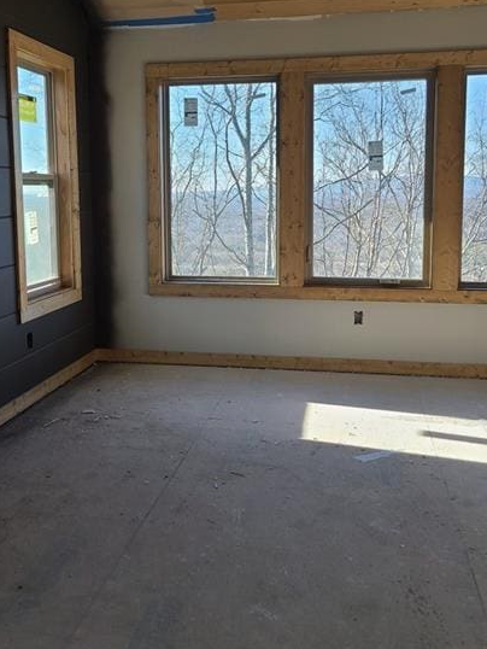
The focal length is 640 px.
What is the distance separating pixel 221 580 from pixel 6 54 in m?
2.81

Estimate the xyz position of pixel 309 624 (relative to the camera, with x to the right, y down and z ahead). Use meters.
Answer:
(0.19, 0.87, 1.96)

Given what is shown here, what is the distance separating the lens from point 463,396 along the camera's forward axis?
4.08 meters

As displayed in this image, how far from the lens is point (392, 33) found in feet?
13.7

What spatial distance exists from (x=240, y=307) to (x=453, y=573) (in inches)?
106

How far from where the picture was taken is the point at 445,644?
74.8 inches

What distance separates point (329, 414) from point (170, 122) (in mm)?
2374

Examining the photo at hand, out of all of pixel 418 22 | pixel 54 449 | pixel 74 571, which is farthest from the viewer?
pixel 418 22

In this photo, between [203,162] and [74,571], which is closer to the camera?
[74,571]

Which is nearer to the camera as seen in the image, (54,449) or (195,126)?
(54,449)

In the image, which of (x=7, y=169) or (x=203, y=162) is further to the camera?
(x=203, y=162)

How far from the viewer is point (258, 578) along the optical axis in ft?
7.15

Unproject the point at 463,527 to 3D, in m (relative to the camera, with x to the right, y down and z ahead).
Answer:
(0.82, 0.76, 2.53)

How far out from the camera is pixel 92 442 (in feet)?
10.8

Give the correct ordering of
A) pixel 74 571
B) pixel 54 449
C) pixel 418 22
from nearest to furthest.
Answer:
pixel 74 571 < pixel 54 449 < pixel 418 22

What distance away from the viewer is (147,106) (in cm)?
447

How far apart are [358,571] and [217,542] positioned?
1.65ft

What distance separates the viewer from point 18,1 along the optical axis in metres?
3.39

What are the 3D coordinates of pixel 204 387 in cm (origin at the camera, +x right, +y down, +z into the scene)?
(-26, 41, 423)

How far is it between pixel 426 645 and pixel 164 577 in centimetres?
82

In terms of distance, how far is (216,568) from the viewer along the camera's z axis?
222cm

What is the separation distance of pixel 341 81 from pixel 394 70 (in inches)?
13.9

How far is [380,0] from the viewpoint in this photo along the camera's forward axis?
4051mm
